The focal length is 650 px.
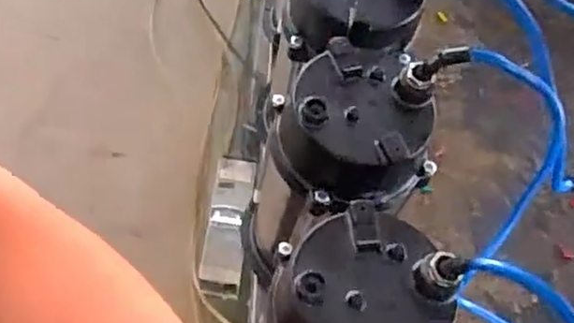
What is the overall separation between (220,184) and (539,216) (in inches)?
32.63

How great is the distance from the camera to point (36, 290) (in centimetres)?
32.2

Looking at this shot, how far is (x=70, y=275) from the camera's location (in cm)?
33.0

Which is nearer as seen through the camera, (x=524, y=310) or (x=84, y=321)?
(x=84, y=321)

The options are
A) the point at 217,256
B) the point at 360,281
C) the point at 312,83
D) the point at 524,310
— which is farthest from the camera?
the point at 217,256

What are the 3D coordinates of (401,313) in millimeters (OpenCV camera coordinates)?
(72, 96, 419)

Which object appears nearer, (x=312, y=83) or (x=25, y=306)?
(x=25, y=306)

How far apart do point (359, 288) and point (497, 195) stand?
0.43 meters

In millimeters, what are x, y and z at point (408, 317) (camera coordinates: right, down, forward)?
(76, 98, 418)

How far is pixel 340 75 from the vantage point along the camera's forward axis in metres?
0.52

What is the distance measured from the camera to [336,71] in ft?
1.71

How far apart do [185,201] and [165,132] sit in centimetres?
23.6

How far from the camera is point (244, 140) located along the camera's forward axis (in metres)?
1.66

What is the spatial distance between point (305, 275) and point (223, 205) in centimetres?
105.9

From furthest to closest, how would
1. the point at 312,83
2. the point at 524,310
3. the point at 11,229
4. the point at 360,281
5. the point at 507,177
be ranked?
the point at 507,177 → the point at 524,310 → the point at 312,83 → the point at 360,281 → the point at 11,229

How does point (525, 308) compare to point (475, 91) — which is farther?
point (475, 91)

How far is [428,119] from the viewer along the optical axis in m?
0.52

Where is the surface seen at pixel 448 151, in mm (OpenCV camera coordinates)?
(194, -13, 806)

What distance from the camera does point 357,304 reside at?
425 mm

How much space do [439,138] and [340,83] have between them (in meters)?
0.32

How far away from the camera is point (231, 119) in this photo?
1836 mm

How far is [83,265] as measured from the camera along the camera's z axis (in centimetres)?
33.5

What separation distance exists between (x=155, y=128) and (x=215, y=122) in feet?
0.91
